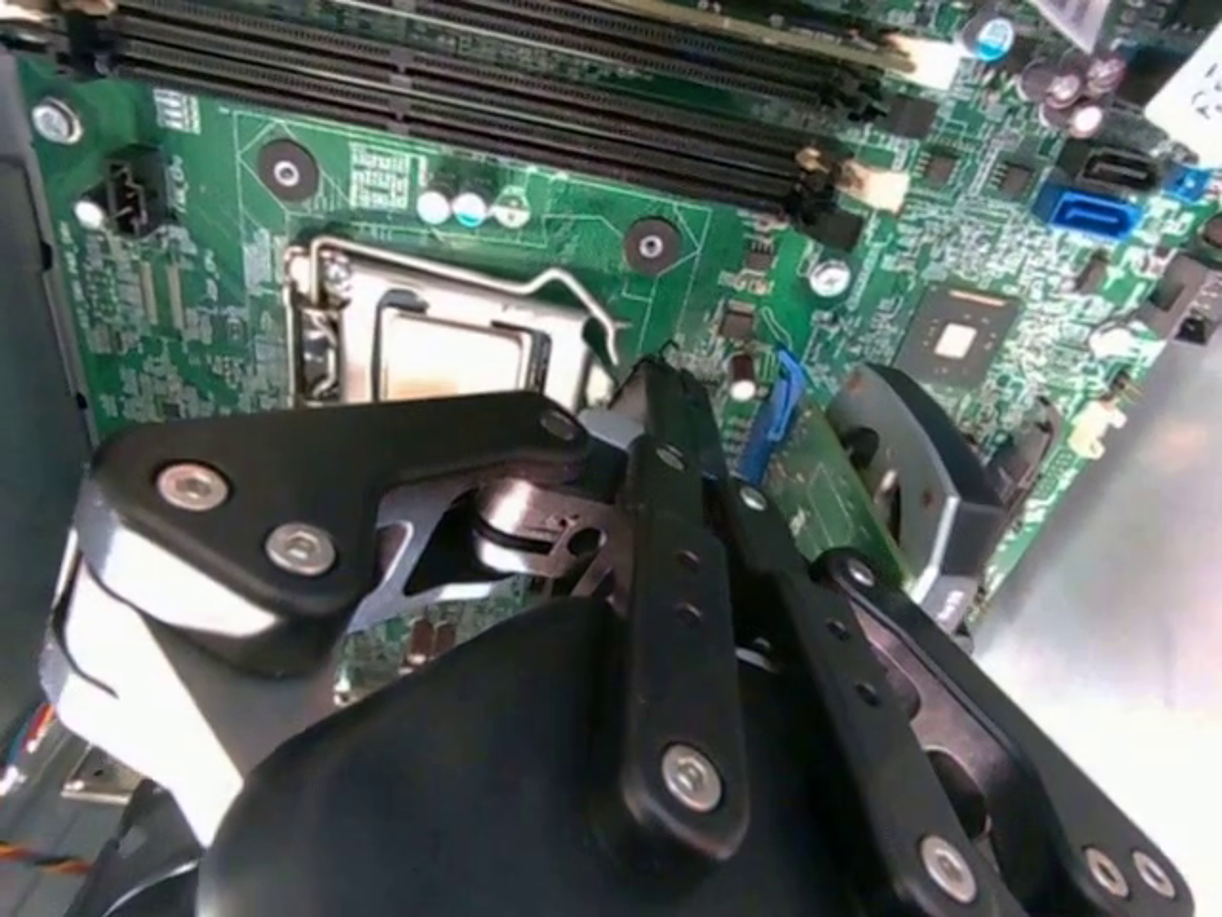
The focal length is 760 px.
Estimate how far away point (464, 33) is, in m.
0.137
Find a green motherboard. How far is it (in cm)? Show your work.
Location: (176, 310)
Edge pixels: (74, 127), (1163, 347)
Size in the image = √((1163 - 74)² + (347 - 127)²) = 1111 px
Actual size ≈ 23.9 cm
Distance = focal length · actual size / size in the image = 760 · 23.9 / 1111 = 16.3 cm
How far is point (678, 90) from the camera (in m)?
0.143
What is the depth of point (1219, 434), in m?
0.176
